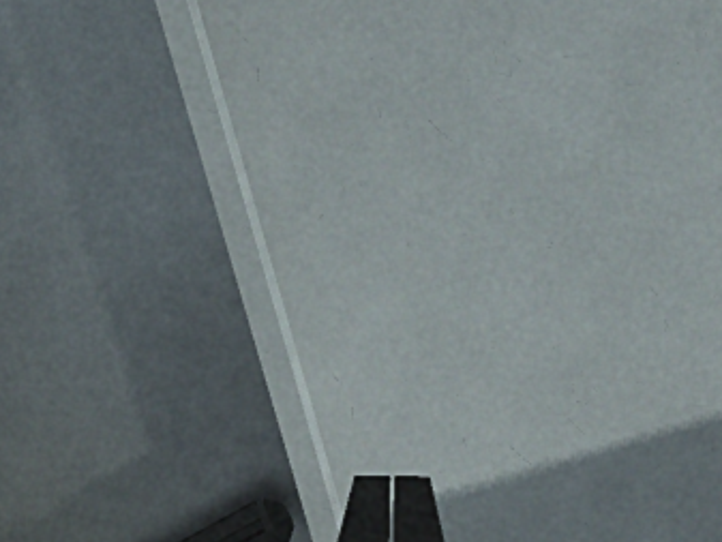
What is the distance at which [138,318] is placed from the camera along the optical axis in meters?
0.188

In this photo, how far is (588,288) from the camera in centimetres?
19.1

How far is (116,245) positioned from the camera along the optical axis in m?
0.188

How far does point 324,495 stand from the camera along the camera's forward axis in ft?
0.514

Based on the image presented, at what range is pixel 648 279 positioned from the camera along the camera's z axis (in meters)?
0.192

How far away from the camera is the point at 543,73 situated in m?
0.191

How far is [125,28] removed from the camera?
189 millimetres

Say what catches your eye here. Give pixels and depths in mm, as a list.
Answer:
- tray (663, 219): 192 mm

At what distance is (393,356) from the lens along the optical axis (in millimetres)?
188
